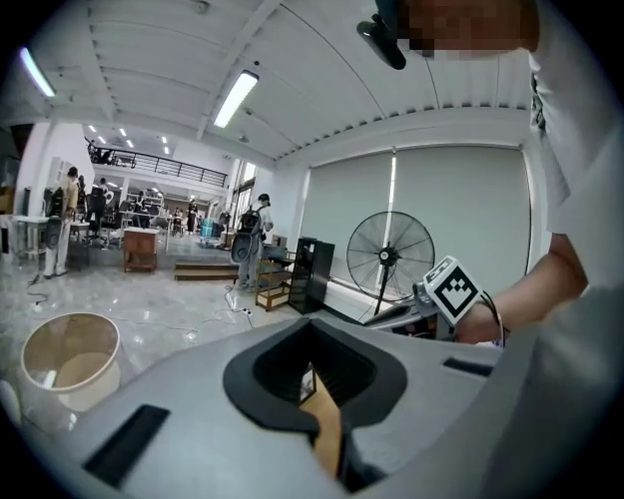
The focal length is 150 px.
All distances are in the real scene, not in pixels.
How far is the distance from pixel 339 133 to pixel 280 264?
93.67 inches

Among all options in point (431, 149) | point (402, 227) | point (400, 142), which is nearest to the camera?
point (402, 227)

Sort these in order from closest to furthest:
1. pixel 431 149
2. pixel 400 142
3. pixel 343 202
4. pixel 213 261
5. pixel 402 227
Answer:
pixel 402 227, pixel 431 149, pixel 400 142, pixel 343 202, pixel 213 261

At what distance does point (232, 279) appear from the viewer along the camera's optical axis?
9.208 feet

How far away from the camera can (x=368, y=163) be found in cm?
211.0

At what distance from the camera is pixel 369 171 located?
6.886 ft

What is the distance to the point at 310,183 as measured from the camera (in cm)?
301.7

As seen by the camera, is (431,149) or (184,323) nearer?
(184,323)

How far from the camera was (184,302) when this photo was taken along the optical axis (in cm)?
155.1

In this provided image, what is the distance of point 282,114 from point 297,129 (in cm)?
42.4

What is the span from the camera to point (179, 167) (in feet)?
11.990

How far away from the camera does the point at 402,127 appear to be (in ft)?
4.675

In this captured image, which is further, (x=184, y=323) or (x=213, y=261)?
(x=213, y=261)

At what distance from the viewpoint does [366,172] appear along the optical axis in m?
2.135

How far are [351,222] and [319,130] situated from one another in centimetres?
170.2

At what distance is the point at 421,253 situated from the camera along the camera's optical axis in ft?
3.669

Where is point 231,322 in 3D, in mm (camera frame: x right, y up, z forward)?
(-922, -851, 1495)

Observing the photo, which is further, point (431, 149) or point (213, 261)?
point (213, 261)

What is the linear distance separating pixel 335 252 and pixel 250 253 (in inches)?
56.46

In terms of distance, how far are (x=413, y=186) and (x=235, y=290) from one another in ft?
10.376

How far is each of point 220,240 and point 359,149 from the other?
5015 millimetres

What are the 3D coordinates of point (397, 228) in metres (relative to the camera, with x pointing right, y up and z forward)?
(0.774, 0.189, 1.231)

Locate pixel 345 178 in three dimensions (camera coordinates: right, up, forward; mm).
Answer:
(593, 1239, 2401)
